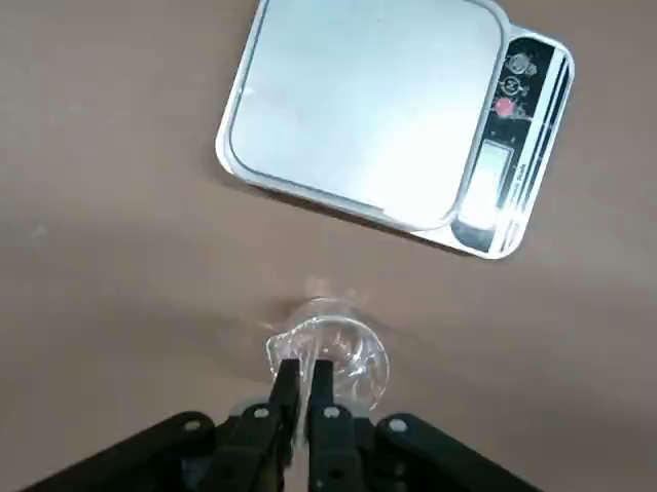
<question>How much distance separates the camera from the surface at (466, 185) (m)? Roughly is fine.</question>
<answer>Approx. 0.24 m</answer>
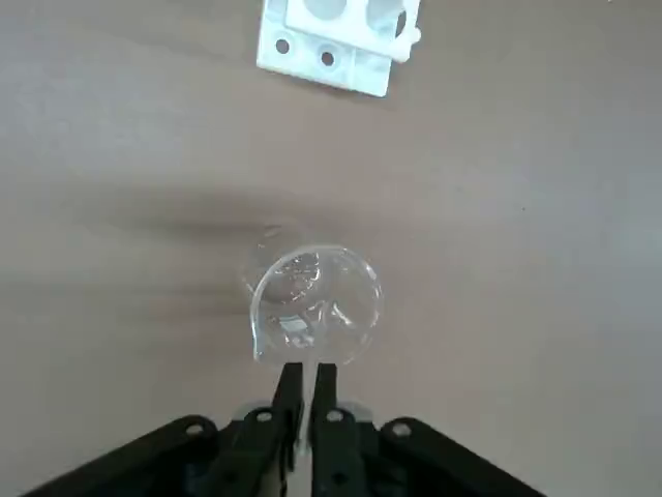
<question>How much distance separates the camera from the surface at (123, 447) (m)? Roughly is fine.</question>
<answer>Approx. 0.10 m</answer>
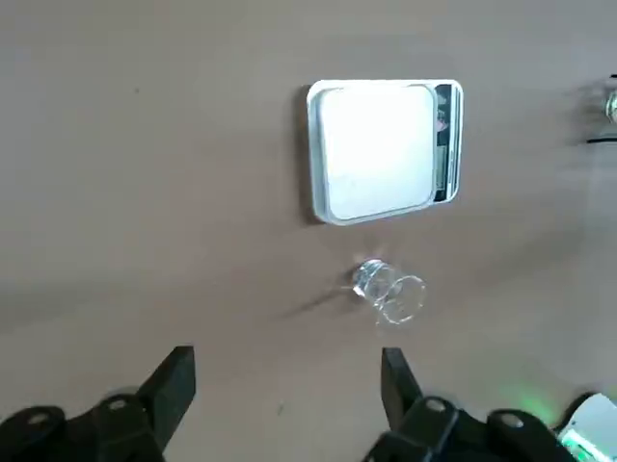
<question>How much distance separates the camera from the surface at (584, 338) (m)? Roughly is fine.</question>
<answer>Approx. 0.73 m</answer>
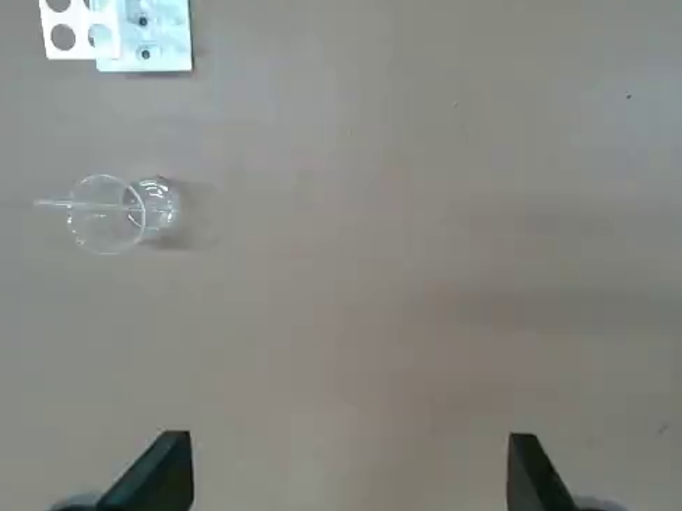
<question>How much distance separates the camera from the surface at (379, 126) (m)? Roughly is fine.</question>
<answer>Approx. 0.59 m</answer>
